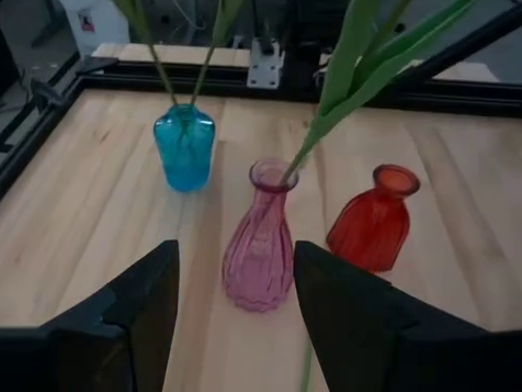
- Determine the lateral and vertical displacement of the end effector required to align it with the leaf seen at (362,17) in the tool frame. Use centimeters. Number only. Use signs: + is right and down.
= (+5.3, -7.6)
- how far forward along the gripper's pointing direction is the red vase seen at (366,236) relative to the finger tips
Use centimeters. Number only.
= 19.6
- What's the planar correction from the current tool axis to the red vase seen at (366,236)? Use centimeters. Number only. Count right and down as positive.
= (+13.3, +8.8)
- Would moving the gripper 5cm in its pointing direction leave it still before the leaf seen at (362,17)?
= yes
